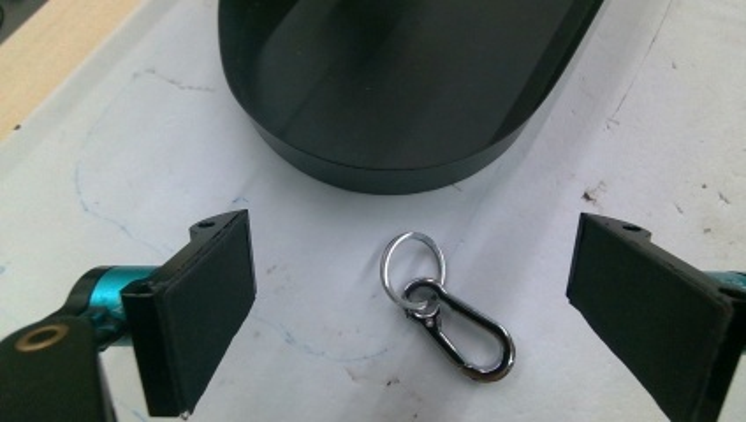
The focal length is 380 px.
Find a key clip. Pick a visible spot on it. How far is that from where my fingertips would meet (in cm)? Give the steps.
Where the fingertips would meet: pixel (405, 236), depth ~ 11.4 cm
Key clip: pixel (423, 310), depth ~ 15.1 cm
Forward = object depth - fingertip depth = 15.1 - 11.4 = 3.7 cm
Right of the fingertips ~ 1.0 cm
Down from the fingertips ~ 3.2 cm
Total distance = sqrt(forward**2 + right**2 + down**2) = sqrt(3.7**2 + 1.0**2 + 3.2**2) = 5.0 cm
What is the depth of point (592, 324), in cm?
9.2
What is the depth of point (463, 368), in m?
0.145
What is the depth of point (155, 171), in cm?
17.4
